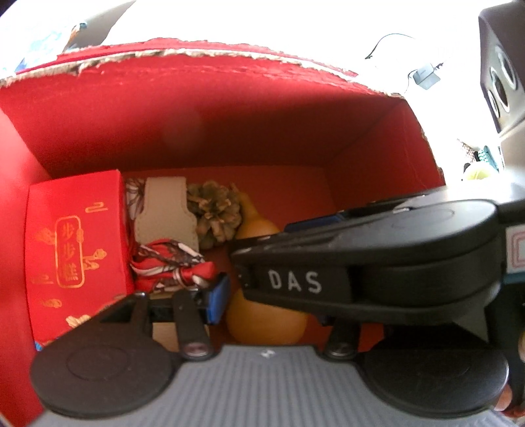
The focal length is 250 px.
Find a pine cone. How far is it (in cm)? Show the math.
Location: (212, 202)
Opposite edges: (208, 180), (221, 243)
Span in the image = √((221 - 208)² + (243 - 180)²) = 64 px
Real span ≈ 4.8 cm
Distance from the camera = focal length × real span / span in the image = 250 × 4.8 / 64 = 18.8 cm
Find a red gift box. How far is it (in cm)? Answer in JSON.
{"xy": [77, 270], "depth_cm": 11.7}
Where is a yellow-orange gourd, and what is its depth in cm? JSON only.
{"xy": [254, 324], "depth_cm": 15.3}
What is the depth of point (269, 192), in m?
0.237
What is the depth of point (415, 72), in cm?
43.8
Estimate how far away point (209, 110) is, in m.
0.144
